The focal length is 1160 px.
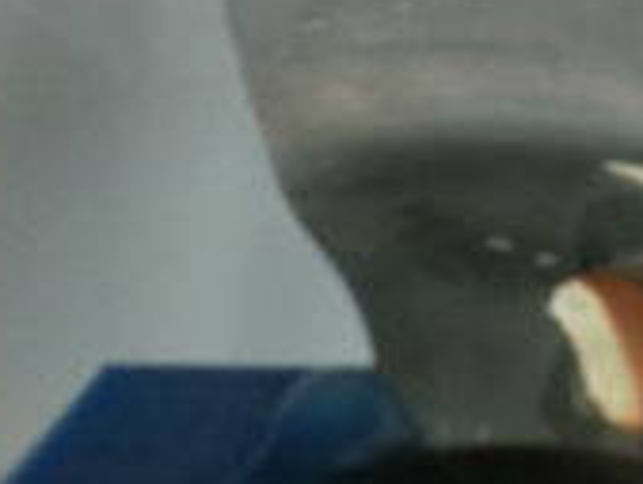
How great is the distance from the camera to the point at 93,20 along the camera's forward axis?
0.18 m

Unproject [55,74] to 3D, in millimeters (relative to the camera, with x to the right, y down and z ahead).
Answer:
(-40, -25, 178)

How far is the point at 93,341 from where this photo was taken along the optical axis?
16.8cm

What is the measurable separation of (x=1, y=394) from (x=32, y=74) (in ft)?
0.16

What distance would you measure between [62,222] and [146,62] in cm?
2.6

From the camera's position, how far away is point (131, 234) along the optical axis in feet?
0.55

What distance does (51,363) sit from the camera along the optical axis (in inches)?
6.70

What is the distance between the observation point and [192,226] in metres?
0.17

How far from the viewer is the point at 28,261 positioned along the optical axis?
175 millimetres

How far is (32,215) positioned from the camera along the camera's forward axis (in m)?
0.18

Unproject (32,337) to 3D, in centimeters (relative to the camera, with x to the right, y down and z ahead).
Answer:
(-4.2, 1.4, 17.2)

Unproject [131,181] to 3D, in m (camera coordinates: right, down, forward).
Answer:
(-0.027, -0.009, 0.170)

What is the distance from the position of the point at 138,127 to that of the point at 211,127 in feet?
0.04

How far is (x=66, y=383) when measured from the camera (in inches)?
6.63

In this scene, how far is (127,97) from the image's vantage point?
0.565 ft
